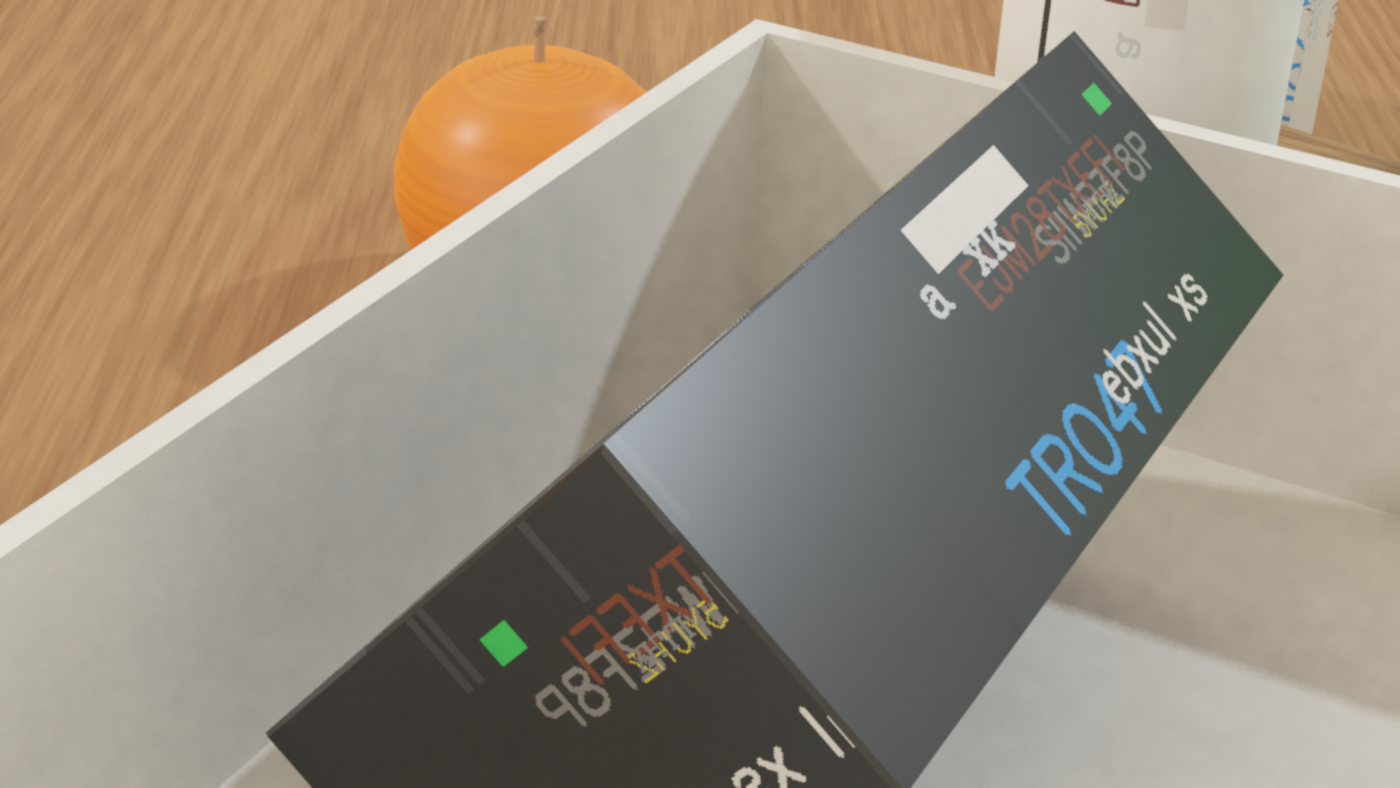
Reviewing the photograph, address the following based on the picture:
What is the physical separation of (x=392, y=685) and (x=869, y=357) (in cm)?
8.3

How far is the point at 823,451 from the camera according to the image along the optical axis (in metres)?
0.32

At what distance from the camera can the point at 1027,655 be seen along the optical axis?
0.44 meters

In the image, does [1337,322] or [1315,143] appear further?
[1315,143]

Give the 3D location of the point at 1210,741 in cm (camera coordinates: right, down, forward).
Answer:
(9.2, 6.3, 42.2)

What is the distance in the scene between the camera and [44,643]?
344 millimetres

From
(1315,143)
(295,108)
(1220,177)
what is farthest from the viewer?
(295,108)

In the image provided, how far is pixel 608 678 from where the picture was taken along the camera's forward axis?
1.025ft

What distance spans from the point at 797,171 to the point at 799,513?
0.730 feet

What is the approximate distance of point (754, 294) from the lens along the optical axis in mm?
545

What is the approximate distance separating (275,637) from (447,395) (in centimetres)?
5.7

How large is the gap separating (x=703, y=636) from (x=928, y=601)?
0.116ft

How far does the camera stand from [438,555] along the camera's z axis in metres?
0.45

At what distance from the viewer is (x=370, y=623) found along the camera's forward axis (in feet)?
1.41

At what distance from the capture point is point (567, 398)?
475 mm

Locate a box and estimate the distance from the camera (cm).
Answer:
(830, 486), 31.8 cm

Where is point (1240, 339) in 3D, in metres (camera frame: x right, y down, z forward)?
(0.113, -0.011, 0.489)

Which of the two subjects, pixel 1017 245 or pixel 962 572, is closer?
pixel 962 572
